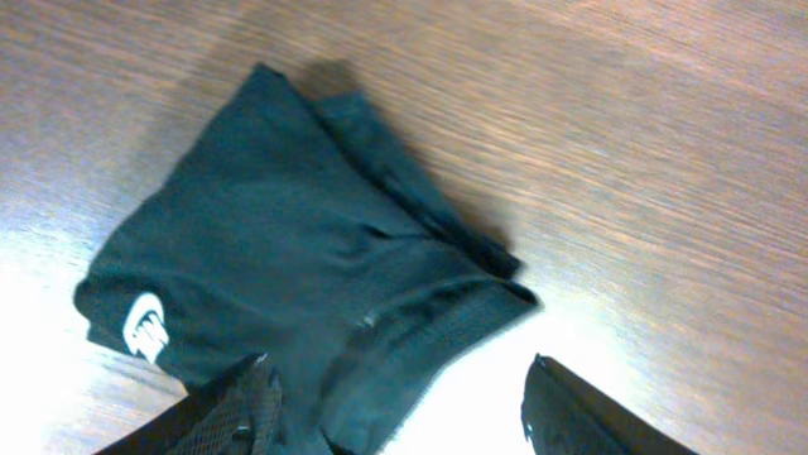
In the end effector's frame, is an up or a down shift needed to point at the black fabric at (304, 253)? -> Down
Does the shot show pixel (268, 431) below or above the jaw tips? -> Below
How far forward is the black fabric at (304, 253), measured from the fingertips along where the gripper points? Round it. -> 0.10 metres
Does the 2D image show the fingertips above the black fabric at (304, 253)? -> No
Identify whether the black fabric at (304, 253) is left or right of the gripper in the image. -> Left
